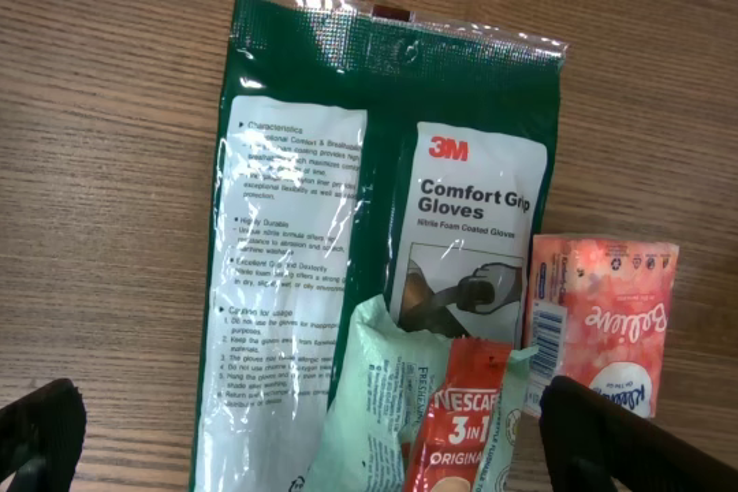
Prompt: Along the gripper's pointing direction, would the red sachet lie beyond a 0.042m advance?
[1] No [2] Yes
Response: 1

Prompt: Looking at the wrist camera feed, what's the up/down separation between the red sachet and the gripper's pointing line?
[1] 0.035m down [2] 0.035m up
Response: 1

Prompt: How far left or right should I steer the arm to line up with the red sachet?
[1] 0.042m right [2] 0.042m left
Response: 1

